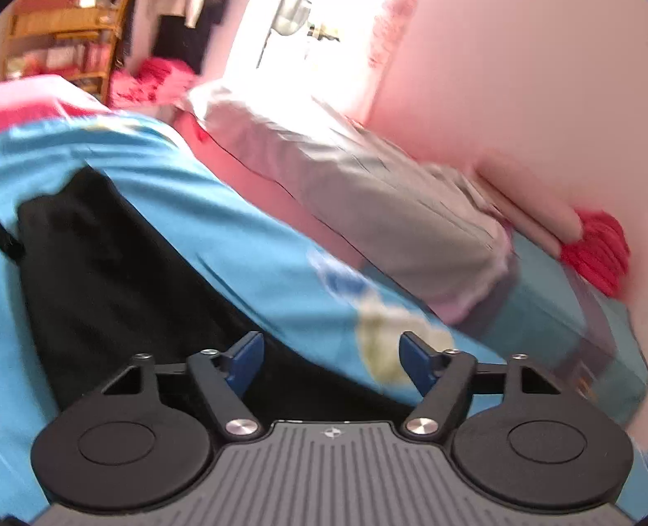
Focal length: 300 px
Which sits further from the lens, the pants at x=119, y=284 or the folded teal blanket at x=564, y=321?
[1] the pants
[2] the folded teal blanket
-> 2
Which sits further from the lens, the point at x=269, y=401 or the grey pillow at x=366, y=193?
[1] the grey pillow at x=366, y=193
[2] the point at x=269, y=401
-> 1
Which sits further from the lens, the point at x=351, y=91 or the point at x=493, y=374?
[1] the point at x=351, y=91
[2] the point at x=493, y=374
-> 1
Which sits further from the lens, the point at x=137, y=101 or the point at x=297, y=411?
[1] the point at x=297, y=411
[2] the point at x=137, y=101
-> 2
Which sits further from the lens, the point at x=139, y=220 or the point at x=273, y=81?
[1] the point at x=273, y=81
[2] the point at x=139, y=220
-> 1
How far is the pants at x=119, y=284 located from the point at x=351, y=91?
[1] 0.35 m
[2] 0.71 m
[3] 0.17 m
[4] 1.44 m
-> 4
Measure the folded teal blanket at x=564, y=321 to the grey pillow at x=366, y=193, straight line.
[1] 1.15 m
[2] 0.62 m
[3] 0.33 m
[4] 2.15 m
-> 2
If I drew a straight line from the point at x=297, y=411 to the point at x=273, y=81, how long would it be?
[1] 2.84 m
[2] 1.44 m
-> 2
